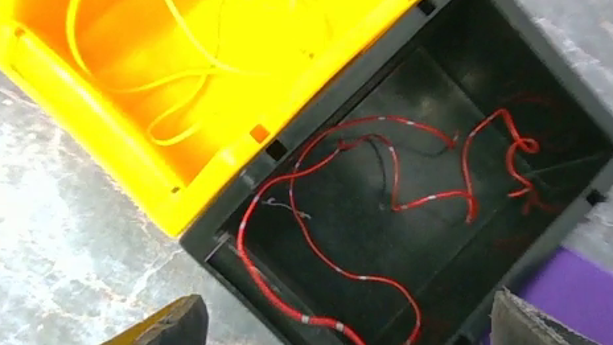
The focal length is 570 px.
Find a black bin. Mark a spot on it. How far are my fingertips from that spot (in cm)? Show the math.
Where the fingertips would meet: at (347, 306), depth ≈ 14.9 cm
Black bin: at (461, 61), depth ≈ 30.2 cm
Forward = object depth - fingertip depth = 30.2 - 14.9 = 15.3 cm
Right of the fingertips ≈ 5.9 cm
Down from the fingertips ≈ -11.2 cm
Straight-line distance = sqrt(forward^2 + right^2 + down^2) = sqrt(15.3^2 + 5.9^2 + (-11.2)^2) = 19.9 cm
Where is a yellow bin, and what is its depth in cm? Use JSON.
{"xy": [193, 7], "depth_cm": 29.6}
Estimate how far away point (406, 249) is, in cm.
31.7
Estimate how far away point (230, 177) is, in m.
0.23
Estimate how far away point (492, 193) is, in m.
0.33
